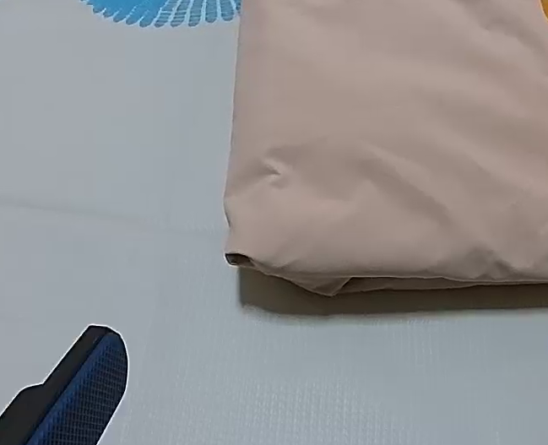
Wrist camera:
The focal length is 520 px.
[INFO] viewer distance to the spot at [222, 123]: 0.36 meters
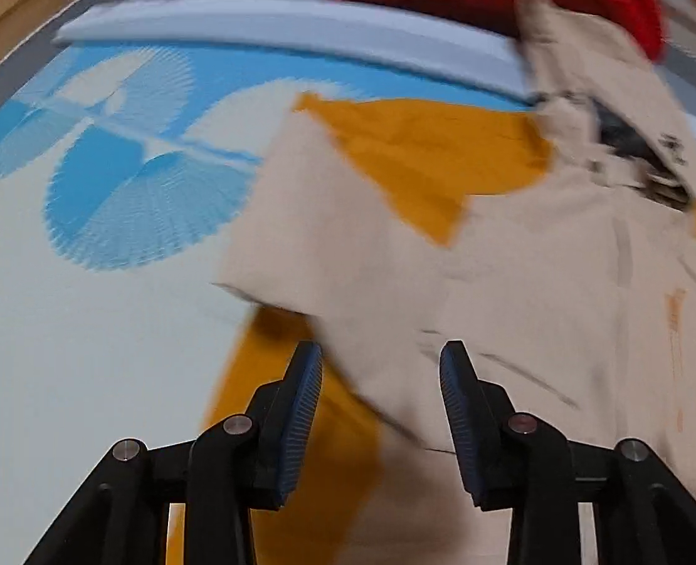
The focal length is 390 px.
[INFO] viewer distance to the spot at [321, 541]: 0.20 meters
